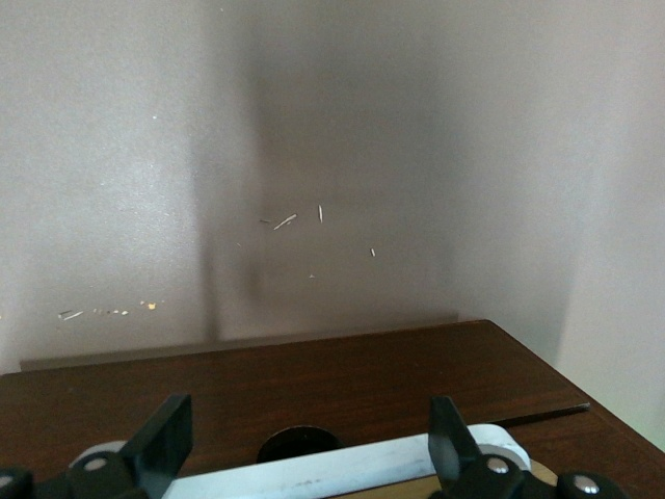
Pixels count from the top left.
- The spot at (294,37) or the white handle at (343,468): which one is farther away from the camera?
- The spot at (294,37)
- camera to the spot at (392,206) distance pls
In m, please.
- 0.276 m
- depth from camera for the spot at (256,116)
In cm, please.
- 23.7 cm
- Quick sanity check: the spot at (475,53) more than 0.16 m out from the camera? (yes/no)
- Yes
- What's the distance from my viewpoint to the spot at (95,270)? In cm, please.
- 24.0 cm
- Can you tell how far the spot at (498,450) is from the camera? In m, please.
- 0.153 m
